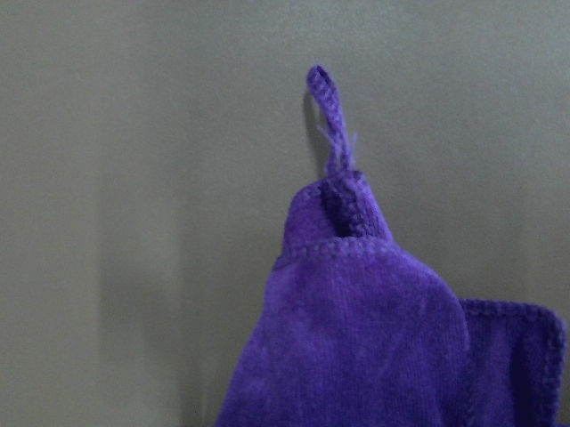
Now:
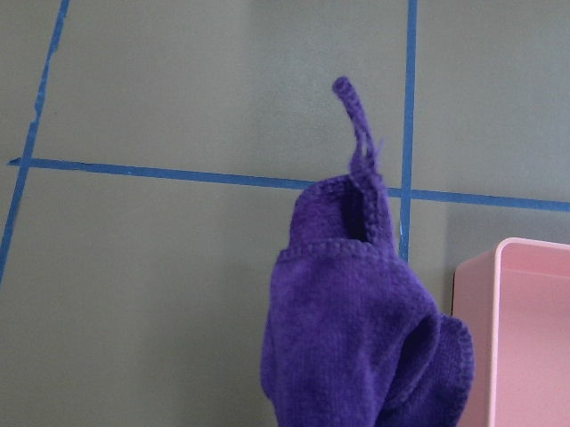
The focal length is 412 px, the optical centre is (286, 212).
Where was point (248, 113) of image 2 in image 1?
out of view
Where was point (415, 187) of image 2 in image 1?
out of view
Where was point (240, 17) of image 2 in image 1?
out of view
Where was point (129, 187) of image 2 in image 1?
out of view
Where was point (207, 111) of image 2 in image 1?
out of view
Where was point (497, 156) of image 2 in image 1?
out of view
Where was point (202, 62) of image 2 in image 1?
out of view
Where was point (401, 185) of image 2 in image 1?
out of view
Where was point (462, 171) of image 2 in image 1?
out of view
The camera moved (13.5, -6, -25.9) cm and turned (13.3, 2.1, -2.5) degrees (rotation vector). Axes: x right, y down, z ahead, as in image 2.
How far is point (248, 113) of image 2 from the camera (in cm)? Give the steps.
Match in image 1: out of view, so can't triangulate
Depth ≈ 44.8 cm
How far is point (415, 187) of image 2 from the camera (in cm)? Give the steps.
Match in image 1: out of view, so can't triangulate
Depth ≈ 43.1 cm
